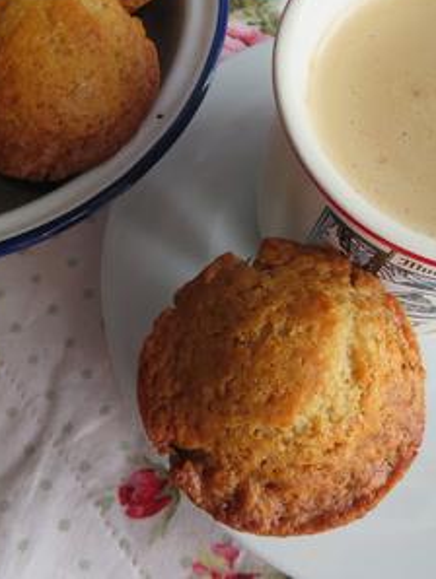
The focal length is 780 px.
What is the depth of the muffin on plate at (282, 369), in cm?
17.8
